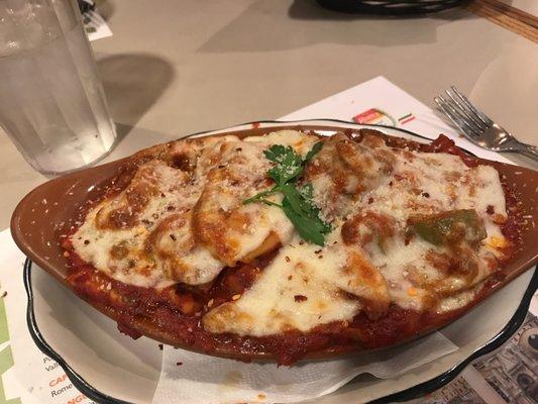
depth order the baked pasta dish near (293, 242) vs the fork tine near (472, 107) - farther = the fork tine
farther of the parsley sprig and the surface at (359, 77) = the surface at (359, 77)
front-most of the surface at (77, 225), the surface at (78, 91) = the surface at (77, 225)
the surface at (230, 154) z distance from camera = 15.4 inches
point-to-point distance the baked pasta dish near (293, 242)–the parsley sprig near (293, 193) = 0.9 inches
